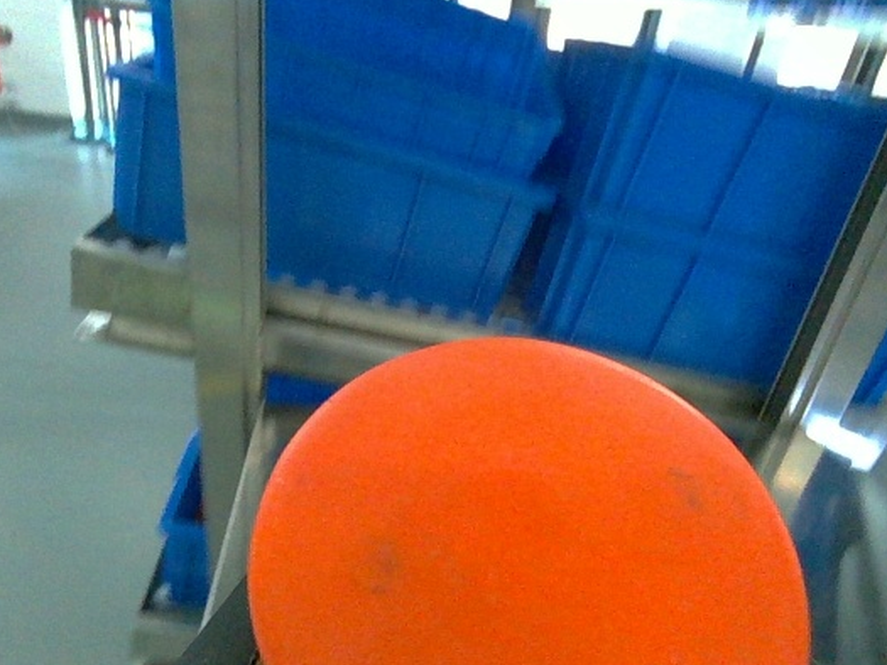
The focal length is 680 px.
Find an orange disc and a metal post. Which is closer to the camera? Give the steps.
Orange disc: pixel (526, 578), depth ≈ 6.2 cm
Metal post: pixel (218, 12), depth ≈ 50.5 cm
Depths: 6.2 < 50.5
Closer: orange disc
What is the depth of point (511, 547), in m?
0.063
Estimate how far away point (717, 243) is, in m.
0.717
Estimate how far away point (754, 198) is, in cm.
69.7
